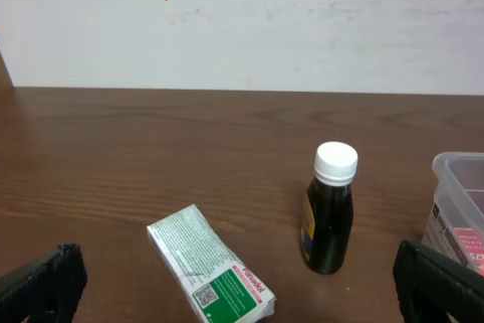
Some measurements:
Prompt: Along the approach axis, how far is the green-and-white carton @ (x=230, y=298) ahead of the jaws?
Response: 8.6 centimetres.

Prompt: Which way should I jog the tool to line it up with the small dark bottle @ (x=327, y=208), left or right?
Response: Right.

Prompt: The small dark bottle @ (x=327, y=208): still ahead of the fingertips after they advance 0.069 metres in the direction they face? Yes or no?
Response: Yes.

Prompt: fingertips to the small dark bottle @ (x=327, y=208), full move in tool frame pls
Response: Right 7.2 centimetres / down 7.9 centimetres / forward 12.6 centimetres.

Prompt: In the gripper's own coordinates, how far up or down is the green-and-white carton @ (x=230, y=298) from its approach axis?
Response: Down 12.7 centimetres.

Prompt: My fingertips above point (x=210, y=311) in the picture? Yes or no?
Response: Yes.

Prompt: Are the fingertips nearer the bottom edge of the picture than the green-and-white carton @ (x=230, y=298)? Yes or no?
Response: No.

